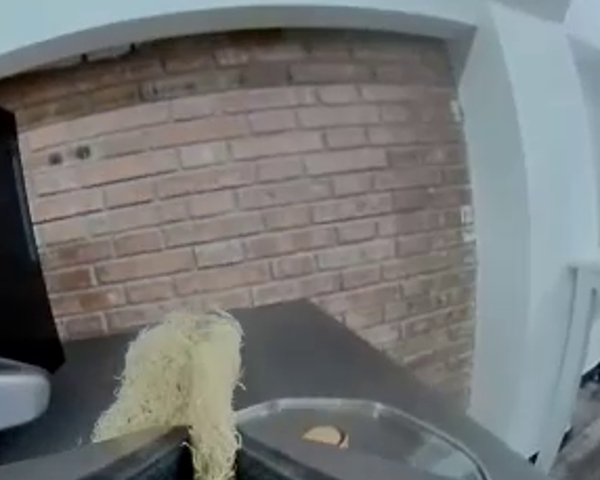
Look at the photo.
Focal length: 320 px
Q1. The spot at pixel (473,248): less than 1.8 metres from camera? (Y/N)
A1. Y

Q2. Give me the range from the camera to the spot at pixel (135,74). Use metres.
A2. The camera is 0.647 metres from the spot at pixel (135,74).

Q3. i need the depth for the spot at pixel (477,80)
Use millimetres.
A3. Maybe 879 millimetres.

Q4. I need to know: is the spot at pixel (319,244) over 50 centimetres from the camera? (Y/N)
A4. Y

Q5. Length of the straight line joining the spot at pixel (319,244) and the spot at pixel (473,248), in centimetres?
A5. Around 53.2 centimetres.

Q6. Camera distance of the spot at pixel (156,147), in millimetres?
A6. 677 millimetres, roughly.

